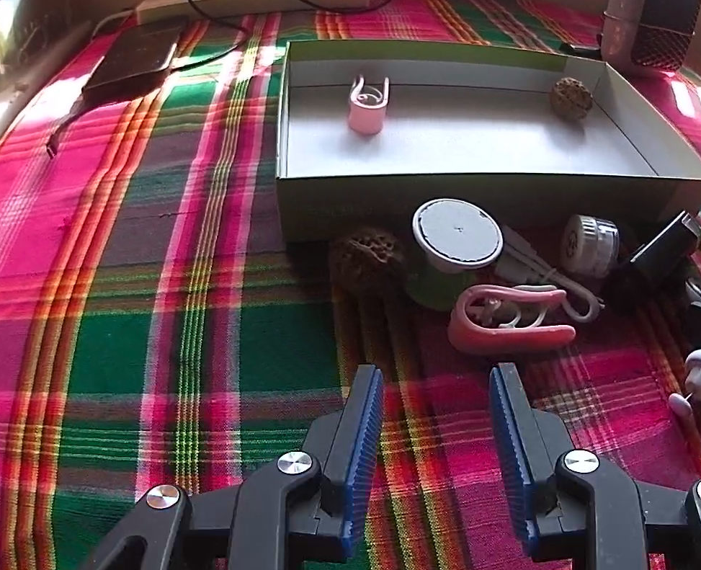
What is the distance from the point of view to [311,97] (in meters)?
0.27

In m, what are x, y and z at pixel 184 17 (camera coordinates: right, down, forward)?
(-0.181, -0.261, 0.369)

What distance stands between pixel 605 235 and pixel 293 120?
0.18m

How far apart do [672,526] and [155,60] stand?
1.262ft

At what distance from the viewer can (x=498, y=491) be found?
0.13 m

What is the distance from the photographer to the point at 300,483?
0.08 meters

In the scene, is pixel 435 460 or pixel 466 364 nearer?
pixel 435 460

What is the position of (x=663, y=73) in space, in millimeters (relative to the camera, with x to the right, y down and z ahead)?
(319, -224, 340)

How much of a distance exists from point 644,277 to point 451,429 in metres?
0.10

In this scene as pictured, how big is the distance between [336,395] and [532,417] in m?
0.08

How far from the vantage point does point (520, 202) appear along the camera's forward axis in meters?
0.18

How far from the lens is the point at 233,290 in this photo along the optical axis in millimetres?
179

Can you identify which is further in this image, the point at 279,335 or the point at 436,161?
the point at 436,161

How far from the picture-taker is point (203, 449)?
5.47 inches

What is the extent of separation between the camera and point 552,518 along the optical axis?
0.07 m

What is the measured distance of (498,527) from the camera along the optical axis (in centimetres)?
12.1

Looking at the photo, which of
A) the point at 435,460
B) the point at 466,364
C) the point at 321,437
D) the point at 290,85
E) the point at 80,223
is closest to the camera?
the point at 321,437

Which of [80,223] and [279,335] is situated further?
[80,223]

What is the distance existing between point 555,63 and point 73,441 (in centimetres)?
36.1

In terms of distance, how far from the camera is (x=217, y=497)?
0.08m

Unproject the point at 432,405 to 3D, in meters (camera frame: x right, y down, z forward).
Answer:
(0.028, 0.042, 0.149)

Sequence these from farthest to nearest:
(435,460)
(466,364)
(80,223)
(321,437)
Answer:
(80,223) > (466,364) > (435,460) > (321,437)

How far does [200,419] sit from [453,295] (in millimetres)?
105
